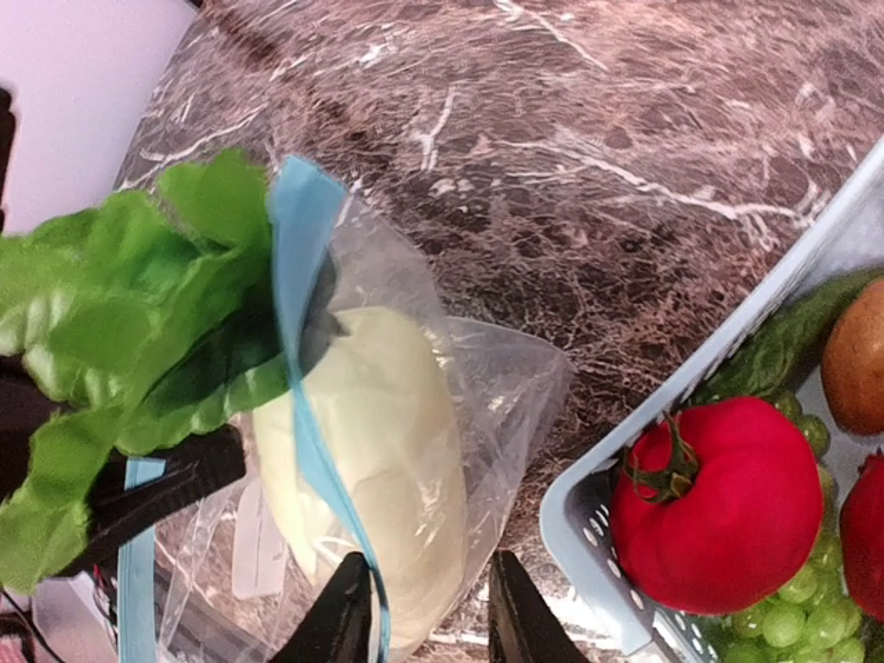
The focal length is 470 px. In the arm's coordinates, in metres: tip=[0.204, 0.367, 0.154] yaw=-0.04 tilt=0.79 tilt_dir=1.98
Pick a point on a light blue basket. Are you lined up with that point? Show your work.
Light blue basket: at (575, 542)
Where the gripper would land, going straight down: (547, 500)
Offset right in the picture ≈ 0.024 m
Offset up in the picture ≈ -0.004 m
Picture right, in the arm's axes = (cos(yaw), sin(yaw)) = (cos(-0.04), sin(-0.04)) = (0.999, -0.040)
Picture up, in the arm's axes = (-sin(yaw), cos(yaw)) = (0.040, 0.999)
Move = offset right × picture right + offset up × picture up = 0.024 × (0.999, -0.040) + (-0.004) × (0.040, 0.999) = (0.024, -0.005) m
Target = tip + move = (0.204, 0.367) + (0.024, -0.005) = (0.228, 0.362) m
Length of the move = √(0.024² + (-0.005)²) = 0.025 m
Lined up (within 0.02 m)? 0.025 ≥ 0.02, so no
